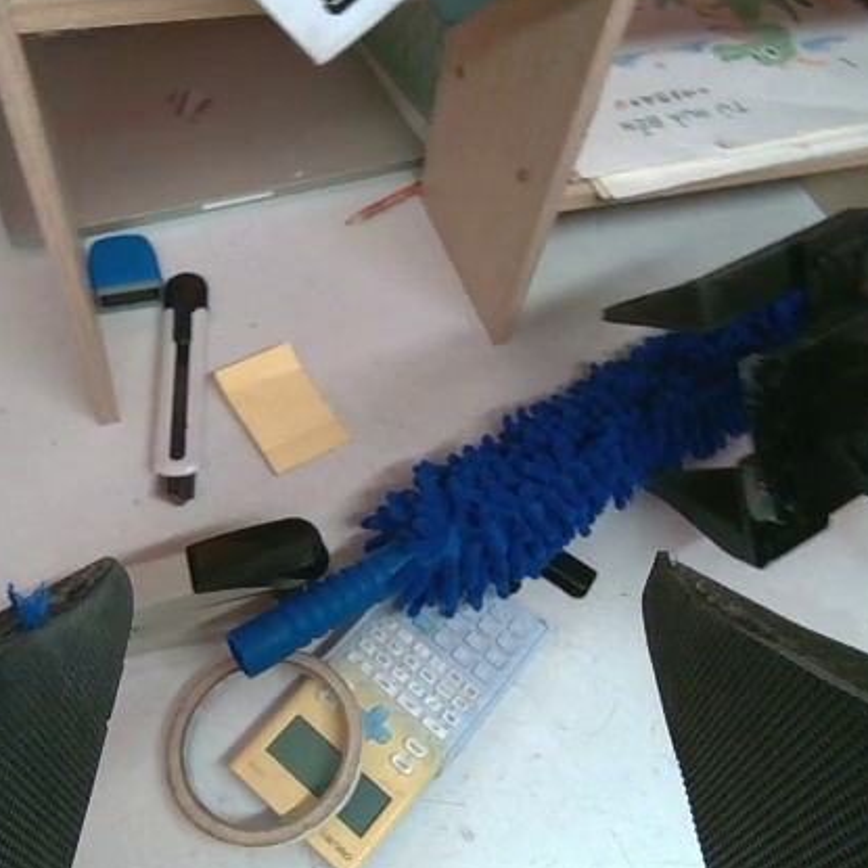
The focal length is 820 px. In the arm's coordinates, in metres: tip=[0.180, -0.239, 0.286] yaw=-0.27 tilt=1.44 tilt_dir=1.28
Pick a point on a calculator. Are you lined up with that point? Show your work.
Calculator: at (425, 676)
Where the gripper would land if it went straight down: (317, 819)
Offset right in the picture: about 0.051 m
Offset up in the picture: about 0.069 m
Picture right, in the arm's axes = (cos(yaw), sin(yaw)) = (cos(-0.27), sin(-0.27)) = (0.964, -0.267)
Picture up, in the arm's axes = (-sin(yaw), cos(yaw)) = (0.267, 0.964)
Move = offset right * picture right + offset up * picture up = 0.051 * (0.964, -0.267) + 0.069 * (0.267, 0.964) = (0.068, 0.053) m
New position = tip + move = (0.180, -0.239) + (0.068, 0.053) = (0.248, -0.186) m
Length of the move = sqrt(0.068^2 + 0.053^2) = 0.086 m
Lined up (within 0.02 m)? 0.086 >= 0.02, so no
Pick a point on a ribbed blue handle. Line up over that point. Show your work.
Ribbed blue handle: at (277, 634)
Where the gripper would land if it went straight down: (317, 819)
Offset right in the picture: about -0.023 m
Offset up in the picture: about 0.075 m
Picture right, in the arm's axes = (cos(yaw), sin(yaw)) = (cos(-0.27), sin(-0.27)) = (0.964, -0.267)
Picture up, in the arm's axes = (-sin(yaw), cos(yaw)) = (0.267, 0.964)
Move = offset right * picture right + offset up * picture up = -0.023 * (0.964, -0.267) + 0.075 * (0.267, 0.964) = (-0.002, 0.078) m
New position = tip + move = (0.180, -0.239) + (-0.002, 0.078) = (0.178, -0.161) m
Length of the move = sqrt((-0.002)^2 + 0.078^2) = 0.078 m
Lined up already (within 0.02 m)? 0.078 >= 0.02, so no
